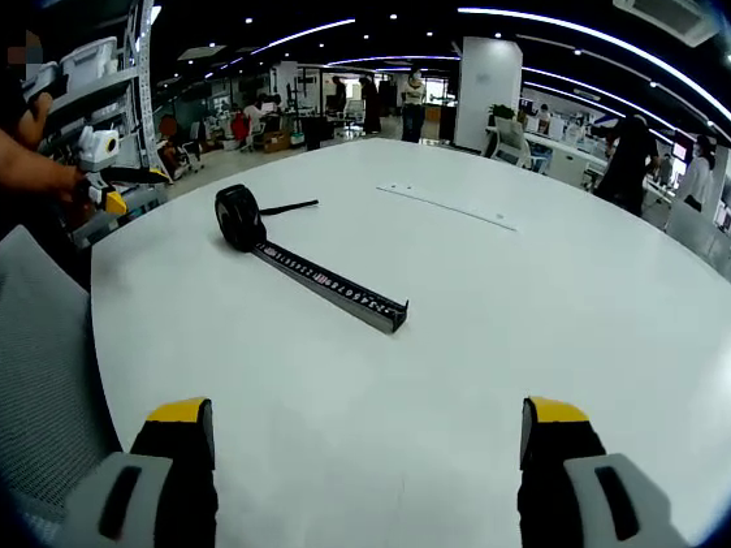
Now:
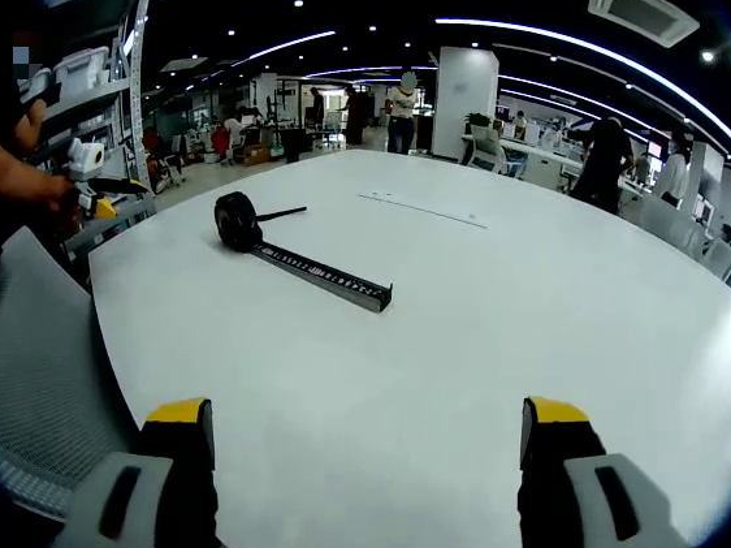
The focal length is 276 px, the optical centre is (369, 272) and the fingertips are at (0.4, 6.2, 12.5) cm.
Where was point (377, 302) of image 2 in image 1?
[385, 311]
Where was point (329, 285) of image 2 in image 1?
[334, 295]
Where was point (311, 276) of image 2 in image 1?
[315, 284]
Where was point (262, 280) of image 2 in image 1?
[263, 282]
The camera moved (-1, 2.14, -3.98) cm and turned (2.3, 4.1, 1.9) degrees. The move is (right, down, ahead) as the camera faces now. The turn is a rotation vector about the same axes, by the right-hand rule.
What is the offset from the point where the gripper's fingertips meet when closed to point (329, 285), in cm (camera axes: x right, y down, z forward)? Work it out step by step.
Same point in image 1: (334, 295)
Lens distortion: small
With the camera's turn undone = (334, 295) rotated by (-2.3, -4.1, -1.9) degrees = (315, 308)
Parallax in y = 308 - 285 = 23 px
Pixels from centre = 308 - 272 = 36 px
Depth = (focal length * move down - pixels from centre * move ahead) / parallax = (276 * 2.14 - 36 * (-3.98)) / 23 = (590.64 - (-143.28)) / 23 = 733.92 / 23 = 31.9 cm
Right of the camera = (x - centre x) * depth / focal length = (329 - 369) * 31.9 / 276 = -4.6 cm
Down from the camera = (y - centre y) * depth / focal length = (285 - 272) * 31.9 / 276 = 1.5 cm
Offset = (right, down, depth) - fingertips = (-4.6, 1.5, 31.9) - (0.4, 6.2, 12.5) = (-5.0, -4.7, 19.4) cm
Between the fingers? no
